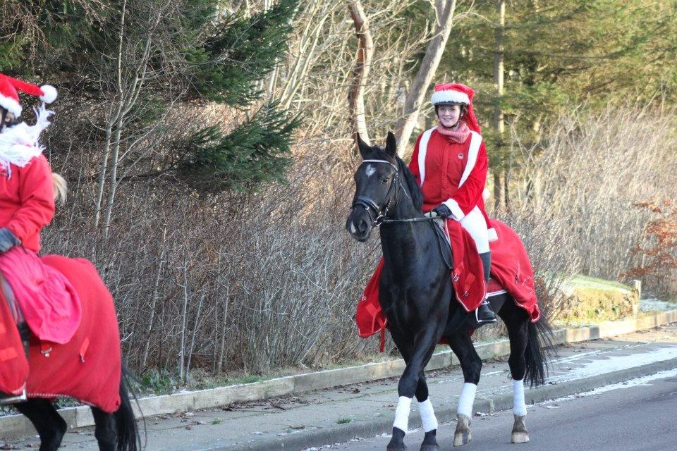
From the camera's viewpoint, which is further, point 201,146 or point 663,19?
point 663,19

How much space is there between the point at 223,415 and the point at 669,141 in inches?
1387

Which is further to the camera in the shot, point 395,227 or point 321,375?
point 321,375

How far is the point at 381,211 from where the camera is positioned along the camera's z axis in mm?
12699

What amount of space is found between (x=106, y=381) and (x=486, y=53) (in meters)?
44.9

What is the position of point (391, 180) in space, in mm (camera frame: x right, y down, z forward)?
(399, -336, 12928)

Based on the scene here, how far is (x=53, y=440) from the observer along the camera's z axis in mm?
10615

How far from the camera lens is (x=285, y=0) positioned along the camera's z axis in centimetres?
2033

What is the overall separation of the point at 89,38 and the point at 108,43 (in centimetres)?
72

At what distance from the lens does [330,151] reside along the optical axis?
32.5 m

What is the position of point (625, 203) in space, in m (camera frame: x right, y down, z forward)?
(6.40, -0.50, 38.49)

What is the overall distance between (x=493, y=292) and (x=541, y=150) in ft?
134

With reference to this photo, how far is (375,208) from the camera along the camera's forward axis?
12450mm

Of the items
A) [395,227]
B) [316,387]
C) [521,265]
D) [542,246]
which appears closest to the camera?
[395,227]

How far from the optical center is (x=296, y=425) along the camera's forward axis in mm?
15019

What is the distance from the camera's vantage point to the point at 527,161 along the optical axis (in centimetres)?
4243

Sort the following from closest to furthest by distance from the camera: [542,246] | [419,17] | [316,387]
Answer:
1. [316,387]
2. [542,246]
3. [419,17]

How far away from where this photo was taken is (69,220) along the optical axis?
17846 mm

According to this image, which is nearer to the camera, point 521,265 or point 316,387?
point 521,265

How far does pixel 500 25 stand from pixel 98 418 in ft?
132

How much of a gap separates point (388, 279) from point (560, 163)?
2765 centimetres

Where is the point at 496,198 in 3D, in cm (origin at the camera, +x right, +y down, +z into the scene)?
(505, -87, 5517)

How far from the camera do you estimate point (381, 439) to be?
15.3m
